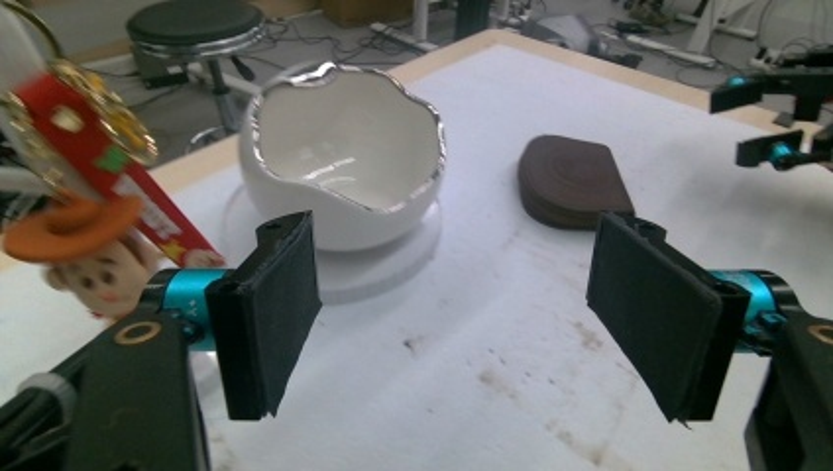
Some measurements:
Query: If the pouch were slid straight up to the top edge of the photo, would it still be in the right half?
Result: Yes
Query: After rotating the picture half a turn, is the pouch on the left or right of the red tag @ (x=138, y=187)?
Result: Left
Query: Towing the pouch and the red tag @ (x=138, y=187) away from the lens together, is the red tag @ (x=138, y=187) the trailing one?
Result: Yes
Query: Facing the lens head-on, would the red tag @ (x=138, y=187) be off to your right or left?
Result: Right
